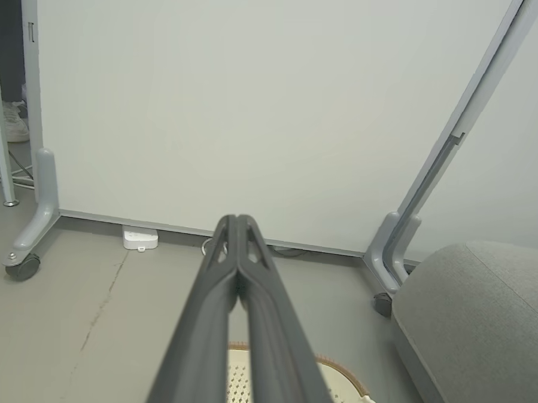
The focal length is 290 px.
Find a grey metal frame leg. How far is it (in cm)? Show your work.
Position in the image: (20, 260)
Opposite edges: (18, 279), (55, 162)
Size in the image = sqrt((55 - 18)^2 + (279 - 162)^2) = 123 px
Physical size: about 28.1 cm
Distance from the camera = focal length * physical size / size in the image = 290 * 28.1 / 123 = 66.3 cm
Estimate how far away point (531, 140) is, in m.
0.775
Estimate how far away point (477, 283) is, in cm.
50.6
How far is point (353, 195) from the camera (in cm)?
82.2
